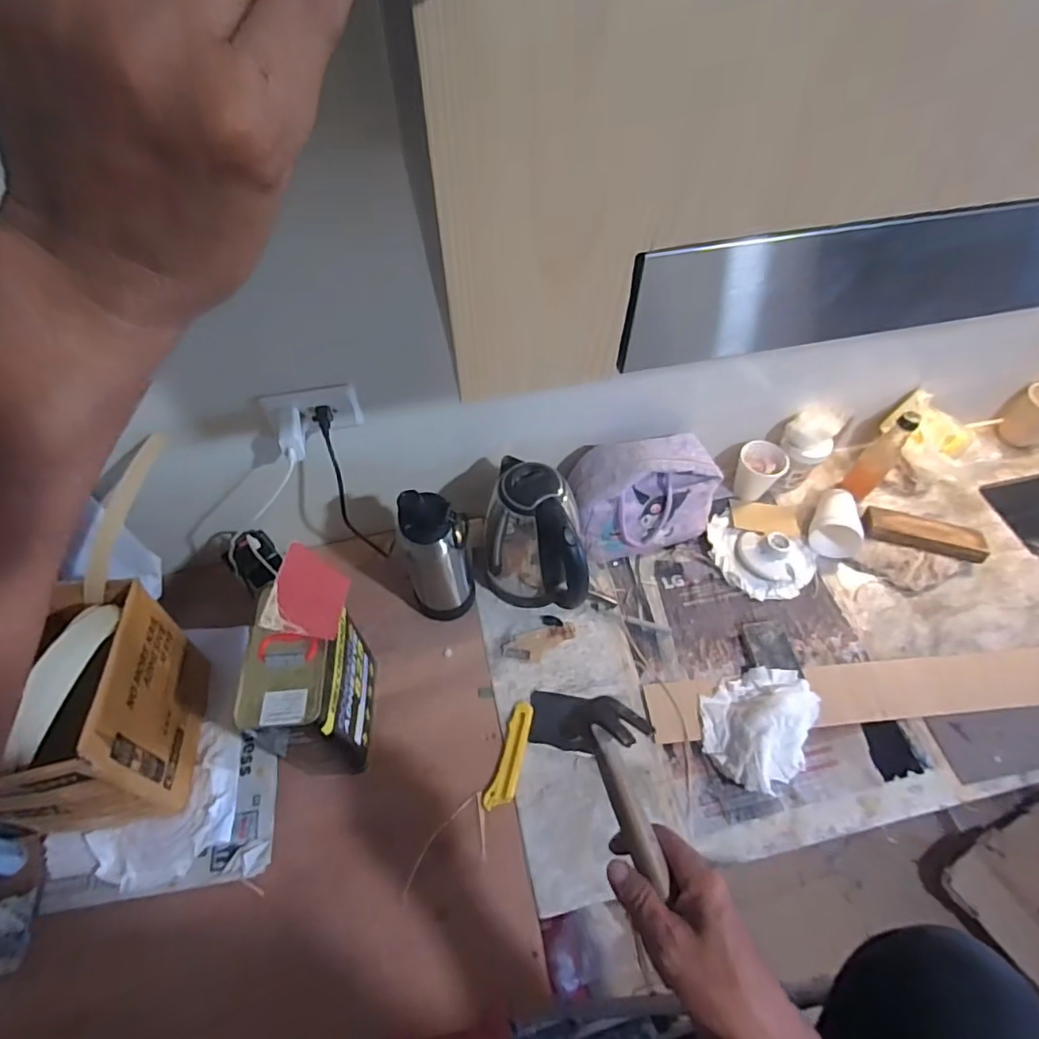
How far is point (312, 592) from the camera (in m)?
0.625
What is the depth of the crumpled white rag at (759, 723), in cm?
76.9
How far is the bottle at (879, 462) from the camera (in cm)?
94.9
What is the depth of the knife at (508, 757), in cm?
77.1
